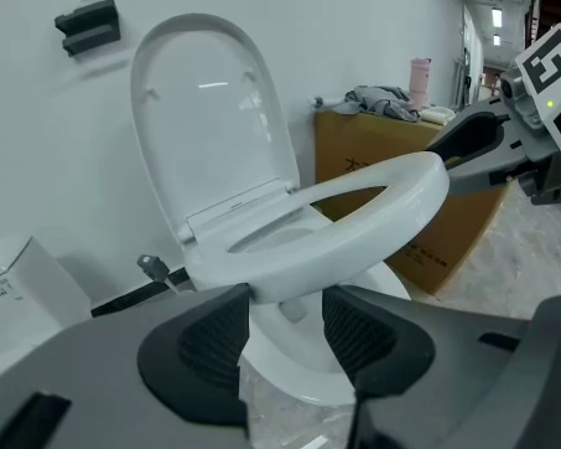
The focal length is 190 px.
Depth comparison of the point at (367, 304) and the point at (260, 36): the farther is the point at (260, 36).
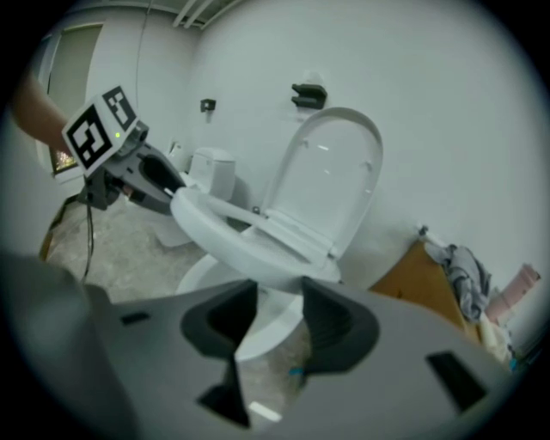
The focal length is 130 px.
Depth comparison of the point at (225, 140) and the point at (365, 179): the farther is the point at (225, 140).
